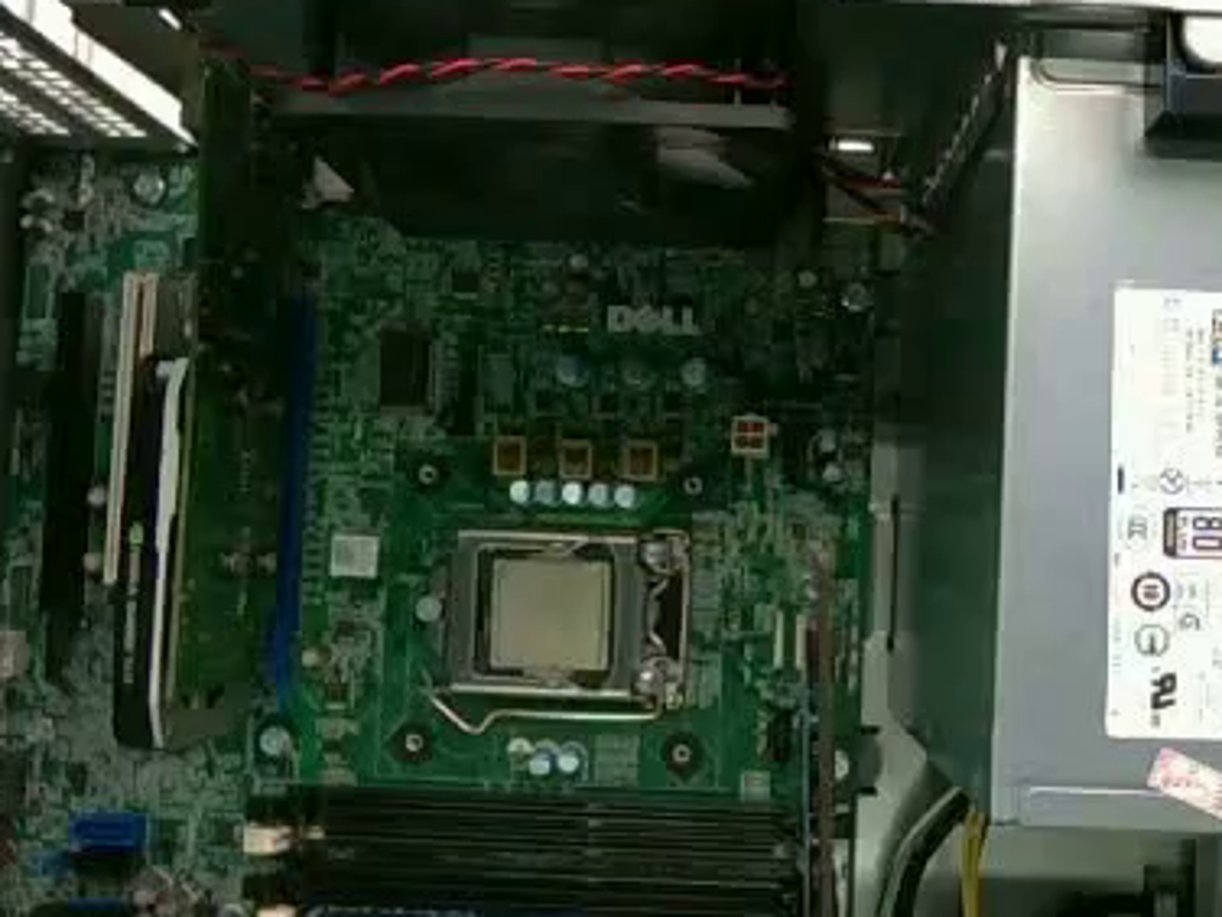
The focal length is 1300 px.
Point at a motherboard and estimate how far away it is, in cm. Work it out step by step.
Pixel: (437, 557)
Edge pixels: (3, 552), (860, 645)
Size in pixels = √((860 − 3)² + (645 − 552)²) = 862 px
Actual size ≈ 24.2 cm
Distance = focal length × actual size ÷ size in pixels = 1300 × 24.2 ÷ 862 = 36.5 cm
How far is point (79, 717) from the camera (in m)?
0.36
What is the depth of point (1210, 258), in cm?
22.5
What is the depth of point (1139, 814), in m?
0.22
